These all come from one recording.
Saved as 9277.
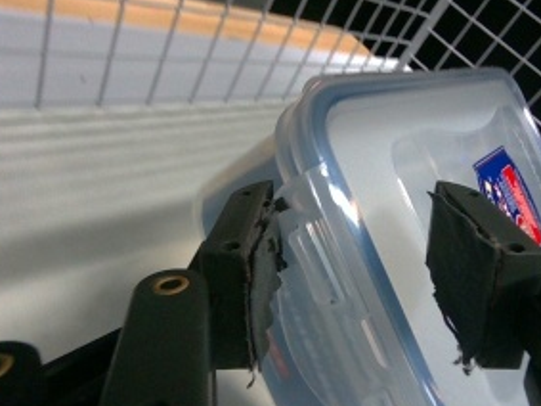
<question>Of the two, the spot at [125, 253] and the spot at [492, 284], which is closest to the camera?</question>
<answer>spot at [492, 284]</answer>
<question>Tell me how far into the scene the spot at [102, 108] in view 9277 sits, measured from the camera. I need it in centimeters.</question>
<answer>20.8</answer>
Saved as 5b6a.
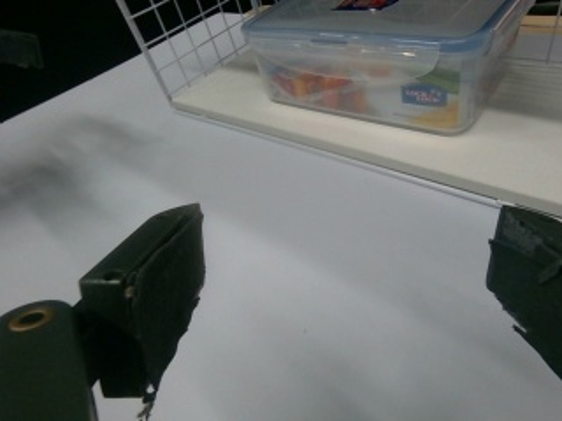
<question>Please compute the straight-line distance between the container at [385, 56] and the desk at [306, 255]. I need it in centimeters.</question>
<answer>13.3</answer>
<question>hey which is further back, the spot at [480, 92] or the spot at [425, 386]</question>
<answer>spot at [480, 92]</answer>
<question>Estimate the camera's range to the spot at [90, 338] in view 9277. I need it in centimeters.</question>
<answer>13.4</answer>
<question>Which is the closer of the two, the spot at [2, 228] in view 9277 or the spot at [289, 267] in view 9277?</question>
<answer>spot at [289, 267] in view 9277</answer>
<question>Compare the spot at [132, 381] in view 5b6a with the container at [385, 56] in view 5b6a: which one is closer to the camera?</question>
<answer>spot at [132, 381] in view 5b6a</answer>
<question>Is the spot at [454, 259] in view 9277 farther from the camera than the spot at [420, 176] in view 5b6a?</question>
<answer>No</answer>
